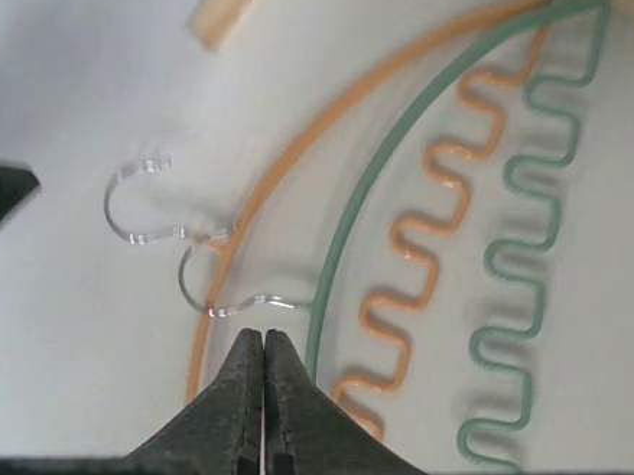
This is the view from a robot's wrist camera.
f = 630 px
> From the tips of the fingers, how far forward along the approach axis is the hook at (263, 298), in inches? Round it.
5 in
